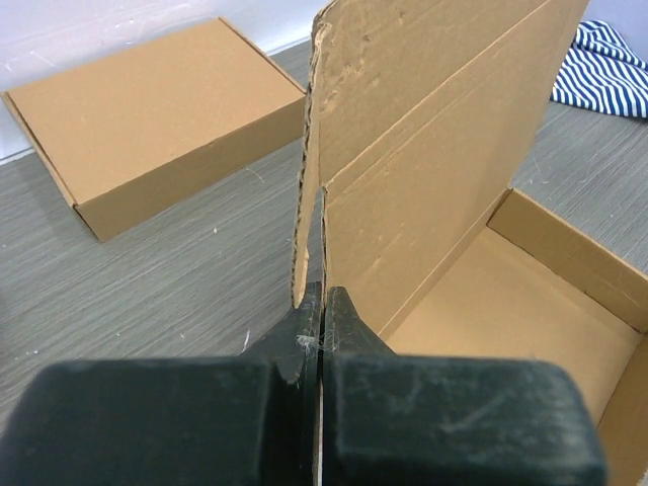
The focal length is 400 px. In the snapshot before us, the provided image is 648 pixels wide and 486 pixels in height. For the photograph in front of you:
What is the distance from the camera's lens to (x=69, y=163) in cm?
36.2

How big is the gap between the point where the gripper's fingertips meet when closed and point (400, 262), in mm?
106

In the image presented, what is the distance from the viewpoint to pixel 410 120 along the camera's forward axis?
0.151 m

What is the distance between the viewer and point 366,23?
0.344 feet

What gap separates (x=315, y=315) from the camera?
110 millimetres

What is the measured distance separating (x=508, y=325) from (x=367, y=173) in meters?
0.294

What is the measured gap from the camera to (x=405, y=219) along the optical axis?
0.207m

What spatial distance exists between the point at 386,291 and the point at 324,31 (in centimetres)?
18.2

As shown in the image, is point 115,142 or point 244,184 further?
point 244,184

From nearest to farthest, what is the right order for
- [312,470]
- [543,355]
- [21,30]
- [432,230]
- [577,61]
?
1. [312,470]
2. [432,230]
3. [543,355]
4. [21,30]
5. [577,61]

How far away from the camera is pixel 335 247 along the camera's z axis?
0.531ft

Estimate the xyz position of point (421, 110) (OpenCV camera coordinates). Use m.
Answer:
(0.038, -0.052, 0.153)

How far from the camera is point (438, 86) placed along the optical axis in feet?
0.500

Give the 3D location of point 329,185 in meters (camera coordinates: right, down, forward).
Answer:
(0.002, -0.020, 0.133)

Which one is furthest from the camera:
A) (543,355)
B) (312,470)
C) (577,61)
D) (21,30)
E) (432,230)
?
(577,61)

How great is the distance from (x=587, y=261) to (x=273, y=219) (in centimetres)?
30.7

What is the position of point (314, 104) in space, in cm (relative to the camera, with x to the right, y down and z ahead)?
(-0.3, -3.8, 10.8)

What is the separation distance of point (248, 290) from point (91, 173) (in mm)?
178

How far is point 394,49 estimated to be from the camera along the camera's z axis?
11.9 cm

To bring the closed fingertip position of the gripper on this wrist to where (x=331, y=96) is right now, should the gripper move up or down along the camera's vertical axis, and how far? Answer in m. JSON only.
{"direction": "up", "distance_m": 0.058}

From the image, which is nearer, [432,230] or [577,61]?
[432,230]

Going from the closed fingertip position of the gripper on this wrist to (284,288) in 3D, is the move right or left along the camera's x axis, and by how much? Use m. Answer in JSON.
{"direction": "left", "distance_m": 0.036}

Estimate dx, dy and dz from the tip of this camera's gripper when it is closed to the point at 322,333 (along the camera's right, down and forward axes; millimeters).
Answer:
(2, 5, -50)

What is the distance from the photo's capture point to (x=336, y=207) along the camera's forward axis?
0.145m

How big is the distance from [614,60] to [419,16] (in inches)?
24.87

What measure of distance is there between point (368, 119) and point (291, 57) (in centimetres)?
49.5

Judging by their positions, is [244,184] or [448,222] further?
[244,184]
